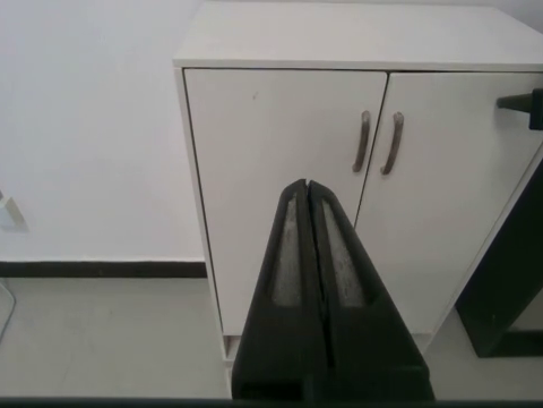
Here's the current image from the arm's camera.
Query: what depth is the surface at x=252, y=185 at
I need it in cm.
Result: Close to 48.8 cm.
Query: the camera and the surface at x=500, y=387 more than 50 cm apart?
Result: yes
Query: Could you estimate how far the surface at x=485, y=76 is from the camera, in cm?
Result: About 40.1 cm from the camera.
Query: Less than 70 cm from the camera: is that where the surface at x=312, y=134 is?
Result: yes
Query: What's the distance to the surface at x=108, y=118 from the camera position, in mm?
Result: Somewhere near 702 mm.
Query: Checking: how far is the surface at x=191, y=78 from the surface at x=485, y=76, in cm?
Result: approx 31.7 cm
